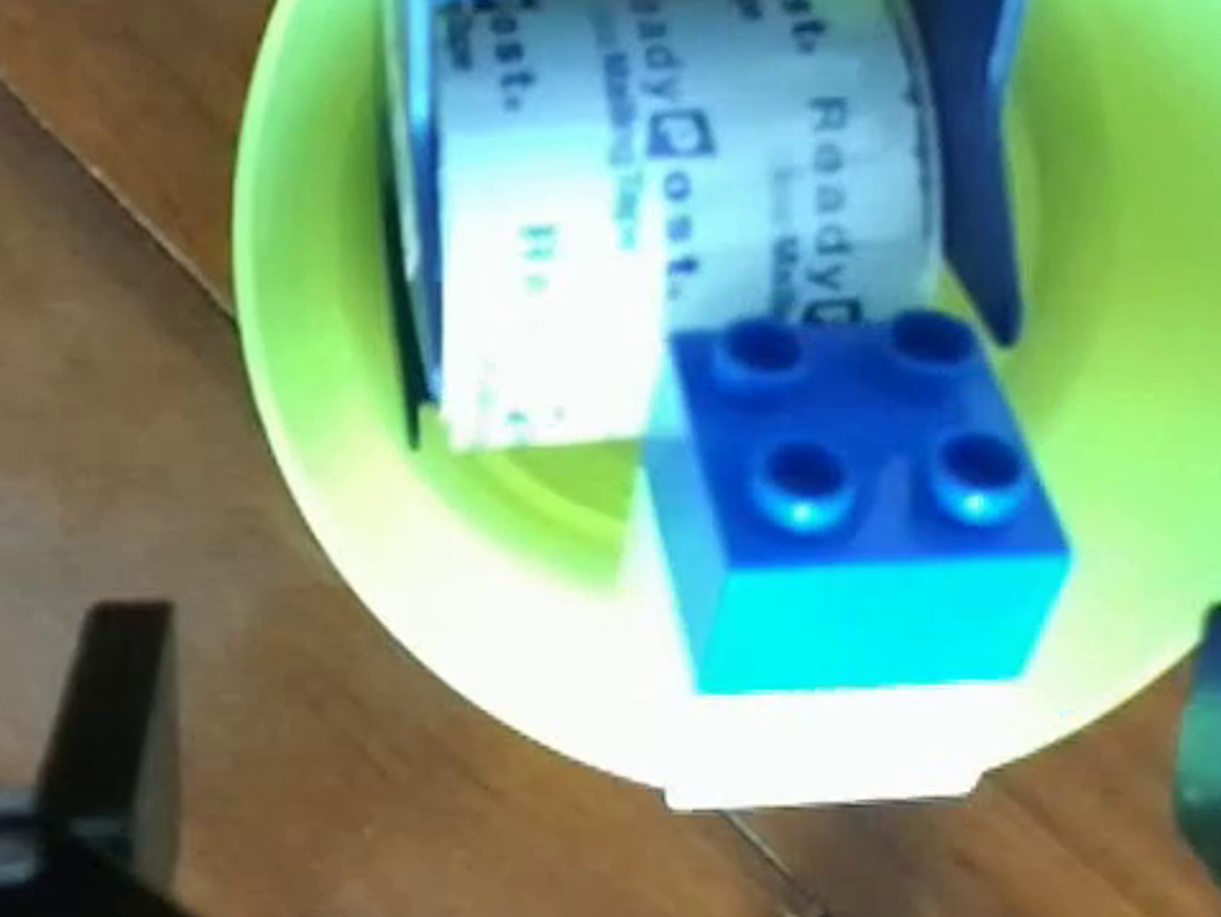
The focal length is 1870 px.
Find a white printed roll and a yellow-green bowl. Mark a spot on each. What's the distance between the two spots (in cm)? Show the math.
White printed roll: pixel (683, 108), depth ≈ 17.8 cm
Yellow-green bowl: pixel (1204, 83), depth ≈ 21.4 cm
Offset in the image plane ≈ 6.7 cm
Depth offset = 21.4 - 17.8 = 3.6 cm
Straight-line distance = √(offset in the image plane² + depth offset²) = √(6.7² + 3.6²) = 7.6 cm
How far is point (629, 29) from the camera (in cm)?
18.1
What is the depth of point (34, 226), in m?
0.236
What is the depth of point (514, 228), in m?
0.178
